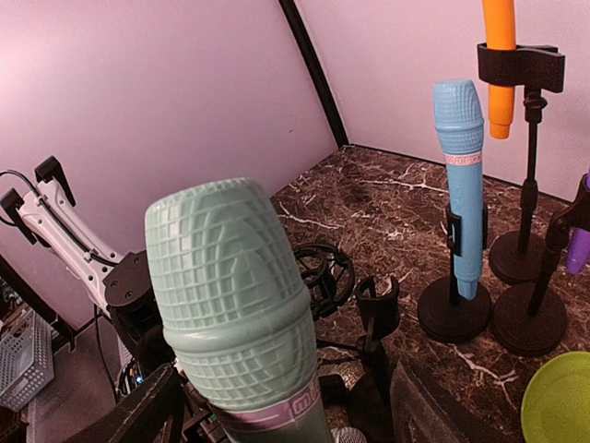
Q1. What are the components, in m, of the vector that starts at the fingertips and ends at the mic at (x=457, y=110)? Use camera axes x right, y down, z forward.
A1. (0.136, -0.141, 0.122)

